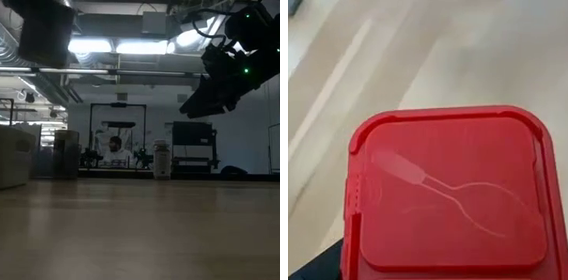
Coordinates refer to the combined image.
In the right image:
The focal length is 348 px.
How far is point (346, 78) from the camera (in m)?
0.393
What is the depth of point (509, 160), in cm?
7.3
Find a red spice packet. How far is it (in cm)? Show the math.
Pixel: (453, 222)
Endpoints: (343, 240), (567, 240)
Apparent span = 567 - 343 = 224 px
Actual span ≈ 4.6 cm
Depth = focal length × actual span / apparent span = 348 × 4.6 / 224 = 7.1 cm
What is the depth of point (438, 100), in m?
0.362
